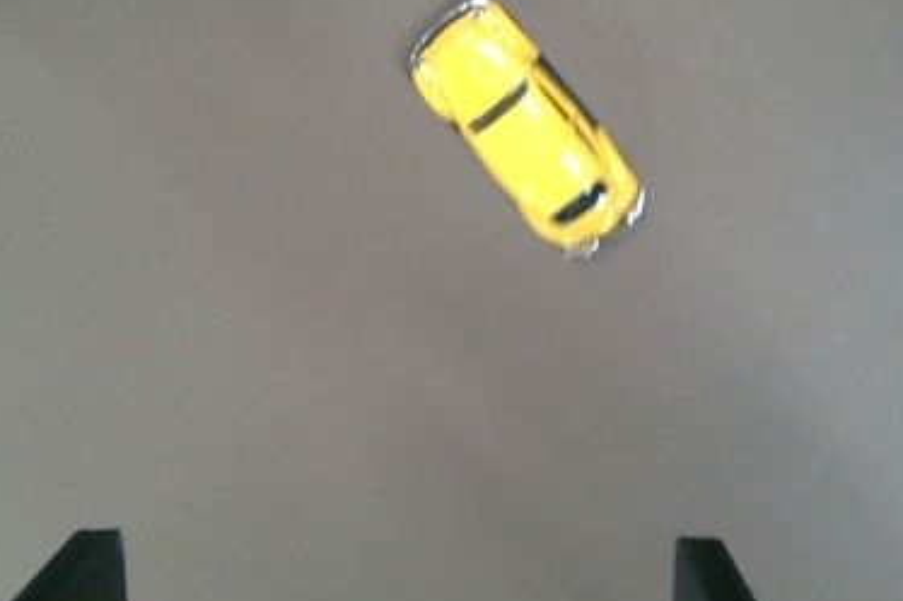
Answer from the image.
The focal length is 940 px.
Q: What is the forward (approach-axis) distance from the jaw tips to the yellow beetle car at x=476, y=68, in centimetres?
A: 20.6cm
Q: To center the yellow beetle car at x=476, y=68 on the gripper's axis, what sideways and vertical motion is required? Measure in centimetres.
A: 1.6cm to the right; 9.3cm up
